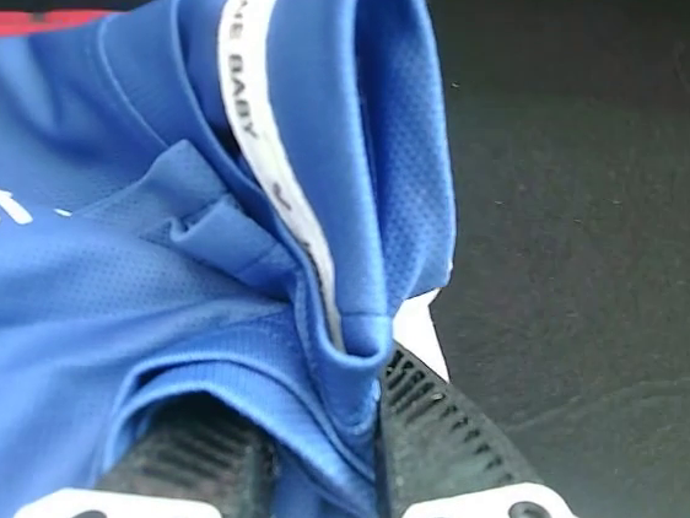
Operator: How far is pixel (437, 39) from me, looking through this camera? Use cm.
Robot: 24.0 centimeters
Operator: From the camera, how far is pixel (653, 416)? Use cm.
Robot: 26.4 centimeters
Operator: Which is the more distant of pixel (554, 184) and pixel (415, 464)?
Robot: pixel (554, 184)
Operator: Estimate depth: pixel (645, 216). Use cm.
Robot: 27.5 centimeters
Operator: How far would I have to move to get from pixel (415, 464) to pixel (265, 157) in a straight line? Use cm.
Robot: 6.1 centimeters
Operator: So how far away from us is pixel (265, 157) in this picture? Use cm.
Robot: 10.6 centimeters
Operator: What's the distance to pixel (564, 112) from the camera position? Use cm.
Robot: 26.3 centimeters
